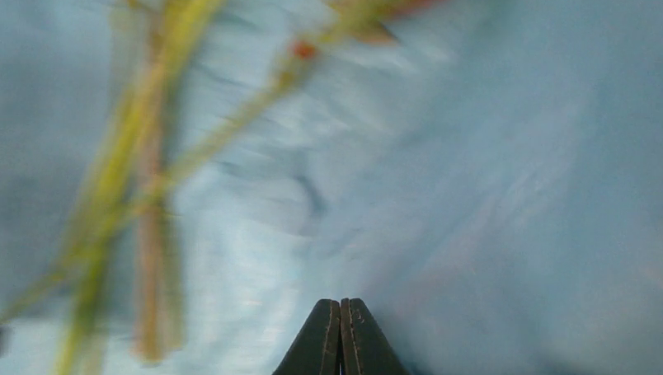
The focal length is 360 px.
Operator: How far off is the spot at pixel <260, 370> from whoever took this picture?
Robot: 7.2 inches
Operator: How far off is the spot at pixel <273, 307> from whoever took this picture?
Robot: 7.4 inches
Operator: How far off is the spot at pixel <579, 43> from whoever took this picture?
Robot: 6.7 inches
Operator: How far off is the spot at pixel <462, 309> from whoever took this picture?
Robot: 6.4 inches
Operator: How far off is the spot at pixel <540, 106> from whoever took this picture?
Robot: 6.7 inches
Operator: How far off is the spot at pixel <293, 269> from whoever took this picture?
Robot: 7.4 inches
